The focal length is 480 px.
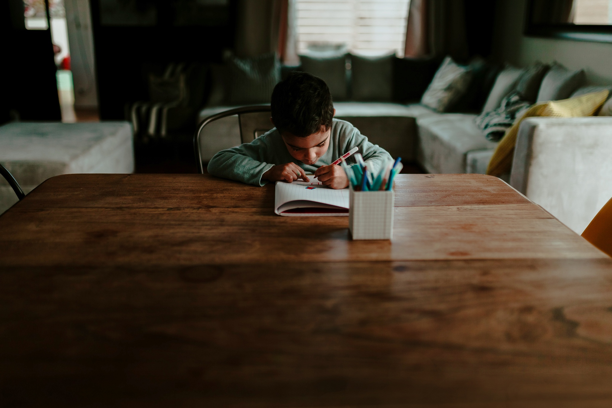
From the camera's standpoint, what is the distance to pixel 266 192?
1102 mm

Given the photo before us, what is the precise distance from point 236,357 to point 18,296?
332 mm

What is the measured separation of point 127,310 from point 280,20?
426 cm

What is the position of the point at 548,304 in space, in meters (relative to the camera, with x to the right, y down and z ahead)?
(0.32, 0.13, 0.63)

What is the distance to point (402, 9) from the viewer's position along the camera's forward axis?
15.1 feet

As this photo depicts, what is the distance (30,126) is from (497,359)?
3213 mm

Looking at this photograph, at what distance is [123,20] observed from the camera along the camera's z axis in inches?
174

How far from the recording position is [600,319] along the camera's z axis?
0.60 m

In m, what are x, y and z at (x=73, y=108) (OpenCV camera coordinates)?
(-3.06, -1.26, 6.28)

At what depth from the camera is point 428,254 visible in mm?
771

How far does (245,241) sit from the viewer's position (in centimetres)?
82

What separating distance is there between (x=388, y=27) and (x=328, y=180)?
4026 mm

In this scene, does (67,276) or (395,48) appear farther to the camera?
(395,48)

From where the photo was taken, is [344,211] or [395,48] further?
[395,48]

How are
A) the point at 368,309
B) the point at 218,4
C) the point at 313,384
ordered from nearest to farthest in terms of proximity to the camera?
the point at 313,384 < the point at 368,309 < the point at 218,4

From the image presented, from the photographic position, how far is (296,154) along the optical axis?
1.26 metres

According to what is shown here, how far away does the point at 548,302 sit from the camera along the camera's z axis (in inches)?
24.9

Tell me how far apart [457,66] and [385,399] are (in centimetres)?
375

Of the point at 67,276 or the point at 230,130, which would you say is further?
the point at 230,130

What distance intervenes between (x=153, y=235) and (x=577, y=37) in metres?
3.13

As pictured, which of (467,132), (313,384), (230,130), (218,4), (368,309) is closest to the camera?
(313,384)

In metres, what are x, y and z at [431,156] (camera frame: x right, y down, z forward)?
(0.87, -0.33, 3.33)

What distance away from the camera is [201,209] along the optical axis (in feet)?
3.22
